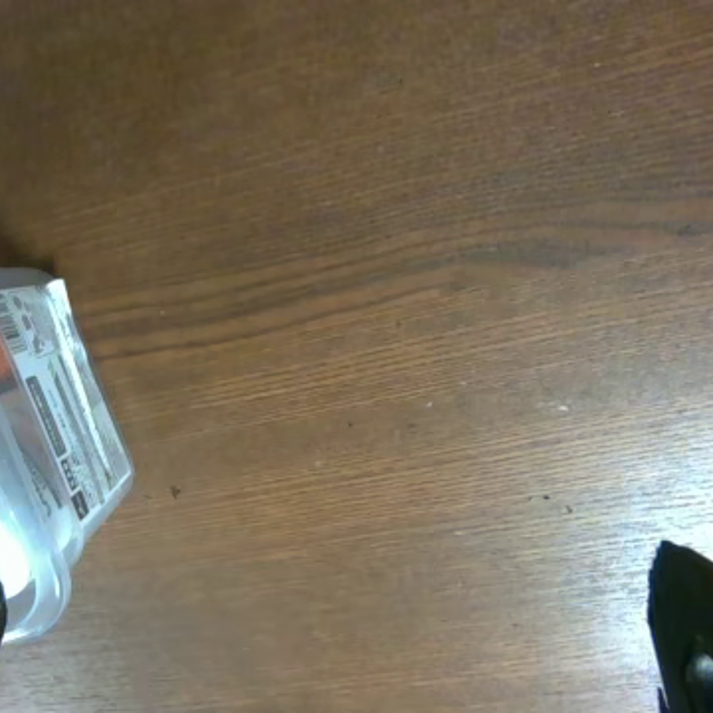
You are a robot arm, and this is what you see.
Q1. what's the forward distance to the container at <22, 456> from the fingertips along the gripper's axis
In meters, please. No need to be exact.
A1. 0.11 meters

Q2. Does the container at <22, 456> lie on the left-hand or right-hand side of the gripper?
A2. left

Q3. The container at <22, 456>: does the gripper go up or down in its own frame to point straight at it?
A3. down

